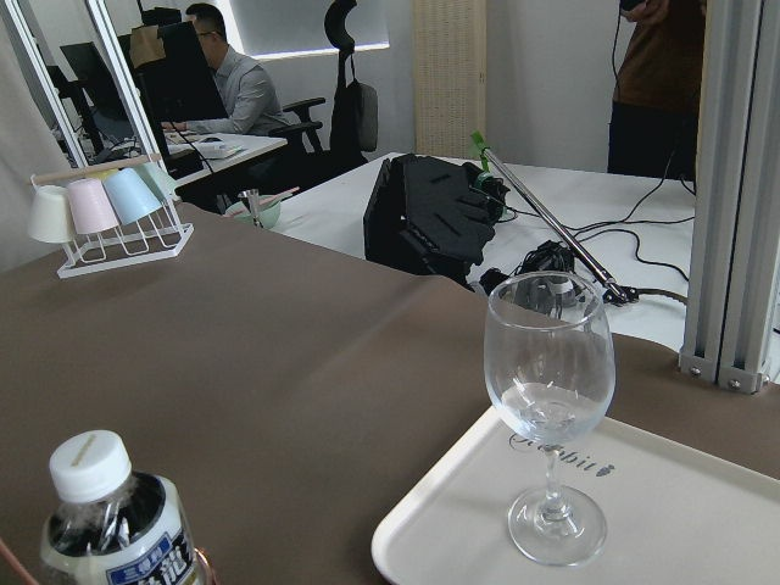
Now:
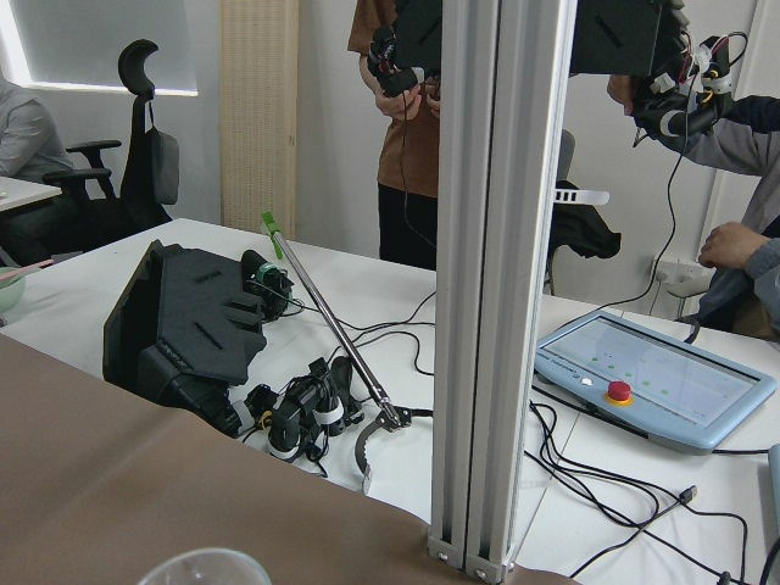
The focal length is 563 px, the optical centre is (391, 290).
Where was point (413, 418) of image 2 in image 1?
[640, 296]
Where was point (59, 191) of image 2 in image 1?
[285, 142]
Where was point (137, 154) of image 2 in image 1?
[341, 106]
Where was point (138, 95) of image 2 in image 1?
[341, 50]
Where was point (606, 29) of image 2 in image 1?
out of view
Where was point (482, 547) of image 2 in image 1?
[736, 362]
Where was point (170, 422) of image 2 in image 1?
[430, 283]
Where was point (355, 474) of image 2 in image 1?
hidden
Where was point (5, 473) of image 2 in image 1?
[312, 318]
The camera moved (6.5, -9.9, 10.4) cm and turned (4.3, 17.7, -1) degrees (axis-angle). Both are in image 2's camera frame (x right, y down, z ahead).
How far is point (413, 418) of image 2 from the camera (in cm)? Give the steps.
In image 1: (640, 296)
Lens distortion: small
Without the rotation = (640, 296) rotated by (-4.3, -17.7, 1) degrees = (452, 339)
Shift in y = 339 − 418 = -79 px
Pixels from centre = 339 − 290 = 49 px
Depth = (focal length × move down − pixels from centre × move ahead) / shift = (563 × (-9.9) − 49 × 10.4) / (-79) = (-5573.7 − 509.6) / (-79) = -6083.3 / (-79) = 77.0 cm
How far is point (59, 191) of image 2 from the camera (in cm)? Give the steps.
In image 1: (285, 142)
Lens distortion: small
Without the rotation = (285, 142) rotated by (-4.3, -17.7, 1) degrees = (94, 169)
Shift in x = 94 − 59 = 35 px
Pixels from centre = 94 − 391 = -297 px
Depth = (focal length × move right − pixels from centre × move ahead) / shift = (563 × 6.5 − (-297) × 10.4) / 35 = (3659.5 − (-3088.8)) / 35 = 6748.3 / 35 = 192.8 cm
